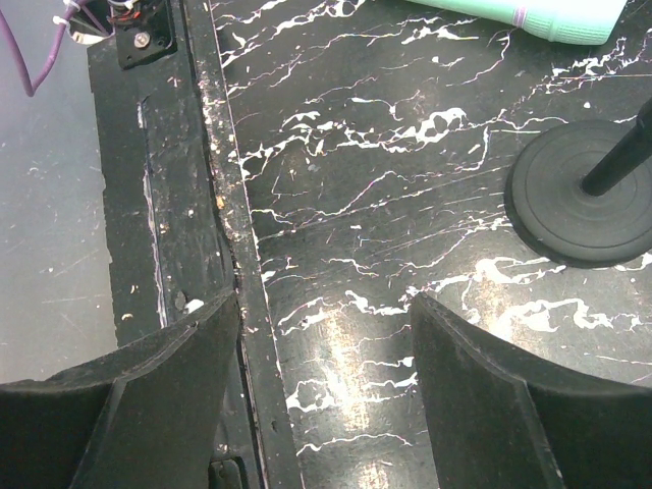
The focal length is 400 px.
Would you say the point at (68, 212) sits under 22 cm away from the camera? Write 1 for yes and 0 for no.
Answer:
0
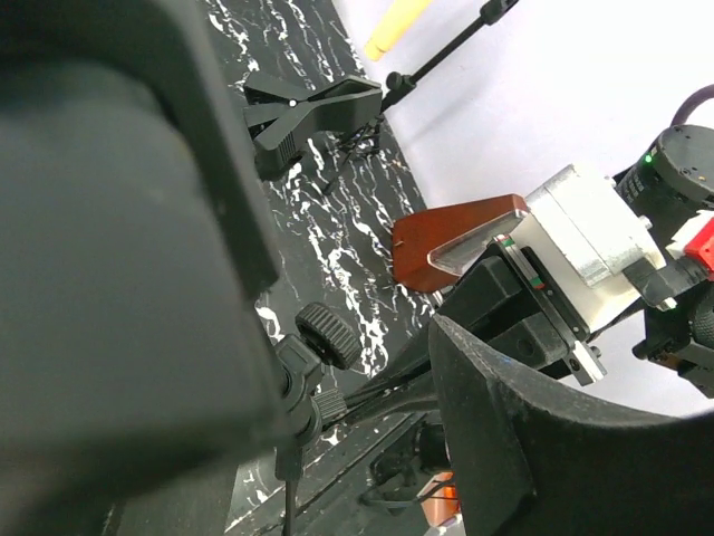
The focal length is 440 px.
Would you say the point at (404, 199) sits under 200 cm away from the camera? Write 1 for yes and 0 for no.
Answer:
1
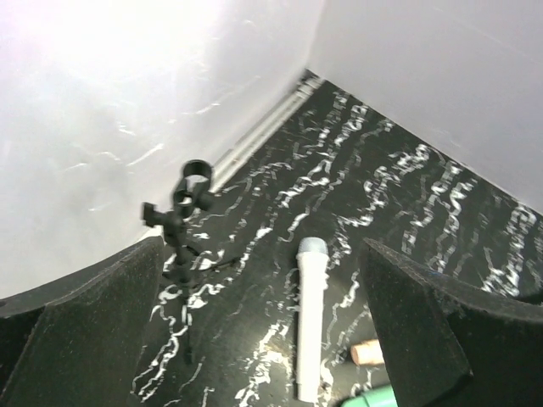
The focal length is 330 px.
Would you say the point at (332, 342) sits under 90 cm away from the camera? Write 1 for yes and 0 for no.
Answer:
1
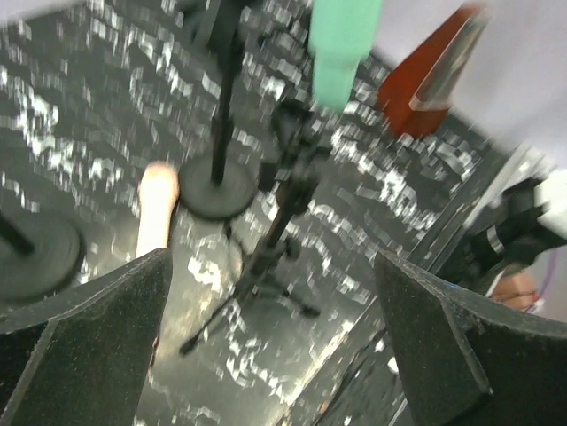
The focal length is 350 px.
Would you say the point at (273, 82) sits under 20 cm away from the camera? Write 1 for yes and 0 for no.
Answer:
0
